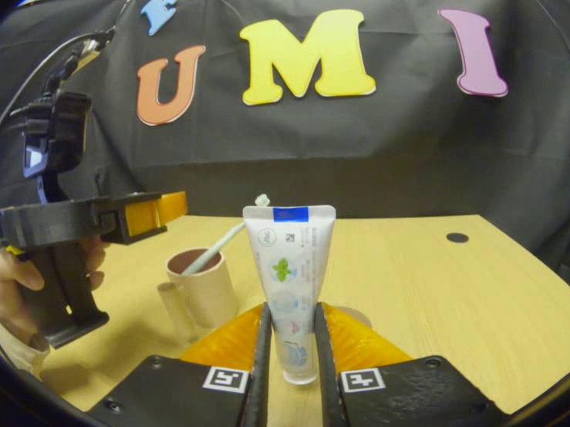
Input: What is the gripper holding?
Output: a white toothpaste tube
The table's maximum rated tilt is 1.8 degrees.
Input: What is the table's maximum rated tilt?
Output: 1.8 degrees
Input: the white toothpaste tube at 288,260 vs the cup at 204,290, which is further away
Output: cup
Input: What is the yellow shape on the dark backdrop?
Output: a letter M
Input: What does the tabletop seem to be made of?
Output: light wood
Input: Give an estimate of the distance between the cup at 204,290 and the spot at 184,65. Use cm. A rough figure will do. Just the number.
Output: 80
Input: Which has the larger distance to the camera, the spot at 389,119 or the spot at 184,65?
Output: spot at 184,65
